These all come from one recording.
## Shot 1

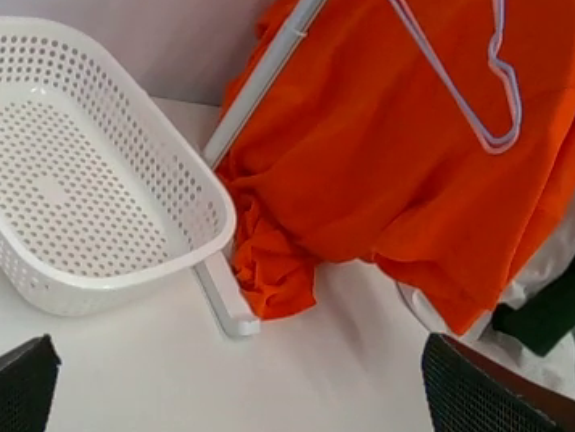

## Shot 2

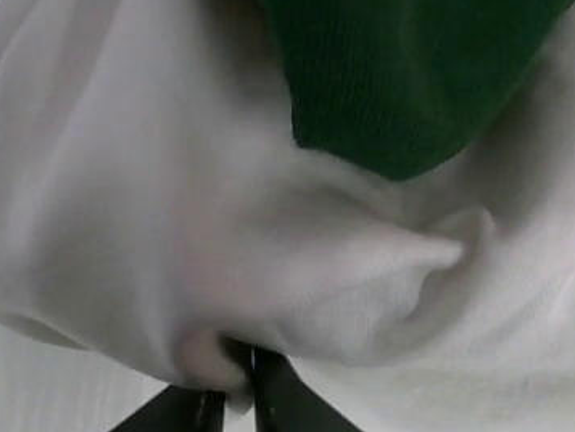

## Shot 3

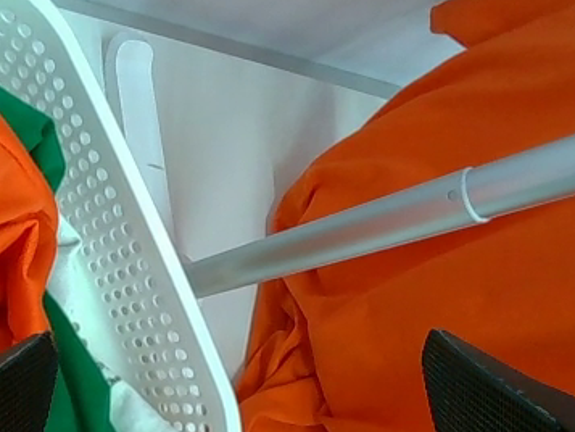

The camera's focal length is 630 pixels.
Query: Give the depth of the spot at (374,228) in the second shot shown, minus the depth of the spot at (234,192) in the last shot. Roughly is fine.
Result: -0.40 m
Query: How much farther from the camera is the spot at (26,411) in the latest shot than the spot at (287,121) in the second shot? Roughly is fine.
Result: 0.02 m
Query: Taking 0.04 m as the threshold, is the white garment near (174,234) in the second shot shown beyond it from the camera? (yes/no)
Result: yes
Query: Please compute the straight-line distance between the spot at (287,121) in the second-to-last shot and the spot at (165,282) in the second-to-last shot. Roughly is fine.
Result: 0.03 m
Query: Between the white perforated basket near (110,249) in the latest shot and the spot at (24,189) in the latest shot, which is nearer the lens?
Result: the spot at (24,189) in the latest shot
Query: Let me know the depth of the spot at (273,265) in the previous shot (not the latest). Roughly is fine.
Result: 0.10 m
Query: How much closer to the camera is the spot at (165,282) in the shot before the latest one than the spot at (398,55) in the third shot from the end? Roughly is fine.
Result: 0.53 m
